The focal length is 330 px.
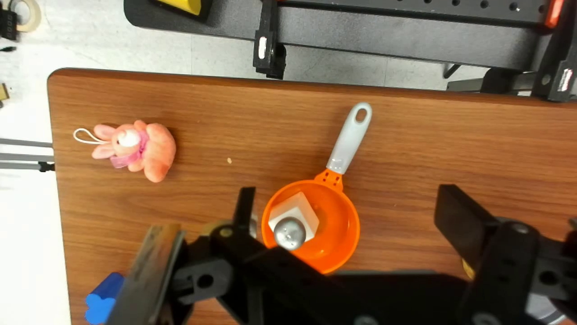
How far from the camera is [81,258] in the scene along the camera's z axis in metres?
0.376

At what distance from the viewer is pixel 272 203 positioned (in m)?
0.317

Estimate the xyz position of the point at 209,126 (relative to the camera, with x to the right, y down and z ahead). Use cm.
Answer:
(-7.6, -3.5, 32.3)

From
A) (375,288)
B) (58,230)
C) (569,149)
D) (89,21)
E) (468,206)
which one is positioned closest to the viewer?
(375,288)

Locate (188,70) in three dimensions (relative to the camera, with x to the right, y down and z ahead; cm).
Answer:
(-32.0, -29.8, 106.8)

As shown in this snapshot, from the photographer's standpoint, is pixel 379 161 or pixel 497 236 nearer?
pixel 497 236

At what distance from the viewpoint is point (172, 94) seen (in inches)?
12.55

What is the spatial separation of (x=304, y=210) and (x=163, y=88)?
0.586ft

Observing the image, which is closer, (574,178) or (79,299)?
(574,178)

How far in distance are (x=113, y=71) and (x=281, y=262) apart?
314mm

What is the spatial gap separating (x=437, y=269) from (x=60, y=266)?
1446 millimetres

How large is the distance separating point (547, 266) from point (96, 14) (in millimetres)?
1284

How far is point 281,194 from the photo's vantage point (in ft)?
1.032

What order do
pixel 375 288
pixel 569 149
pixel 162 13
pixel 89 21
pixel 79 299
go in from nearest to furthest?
1. pixel 375 288
2. pixel 569 149
3. pixel 162 13
4. pixel 79 299
5. pixel 89 21

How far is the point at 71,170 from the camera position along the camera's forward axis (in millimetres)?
349

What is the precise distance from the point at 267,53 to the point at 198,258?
24.0 centimetres

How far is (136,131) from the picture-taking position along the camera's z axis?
0.989 feet

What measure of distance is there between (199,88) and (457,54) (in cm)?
25.6

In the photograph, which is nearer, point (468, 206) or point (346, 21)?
point (468, 206)

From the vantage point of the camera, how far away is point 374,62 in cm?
96.5

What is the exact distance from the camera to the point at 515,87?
34.5 centimetres

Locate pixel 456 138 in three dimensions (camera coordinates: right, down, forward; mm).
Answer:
(155, -22, 303)

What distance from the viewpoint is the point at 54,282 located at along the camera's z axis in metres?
1.314
